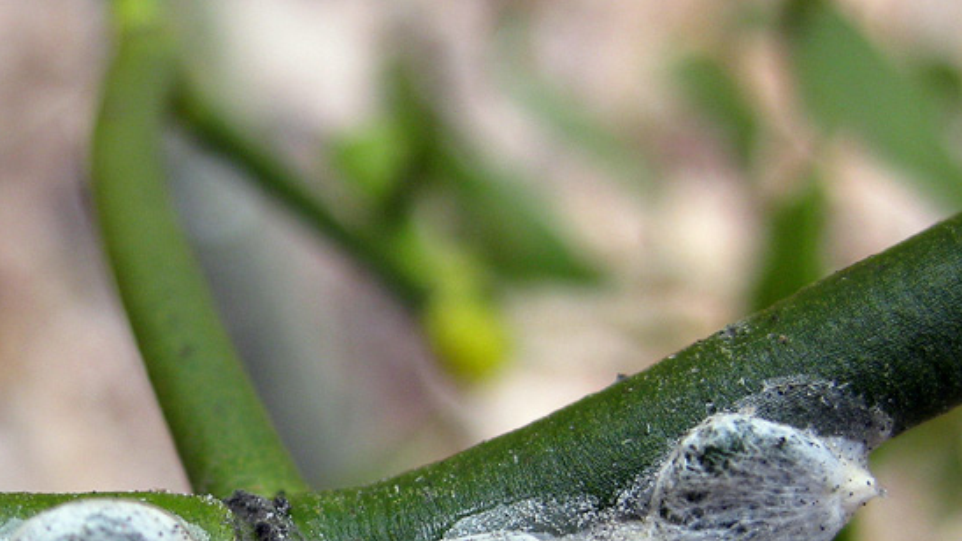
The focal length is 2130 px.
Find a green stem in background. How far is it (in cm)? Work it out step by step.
Pixel: (172, 285)
Endpoints: (120, 30), (230, 492)
Apparent size = √((230 − 120)² + (492 − 30)²) = 475 px
Real size ≈ 1.8 cm
Depth = focal length × real size / apparent size = 2130 × 1.8 / 475 = 8.1 cm
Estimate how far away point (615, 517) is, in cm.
6.9
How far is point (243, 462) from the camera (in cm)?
7.2
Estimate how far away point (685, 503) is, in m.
0.07
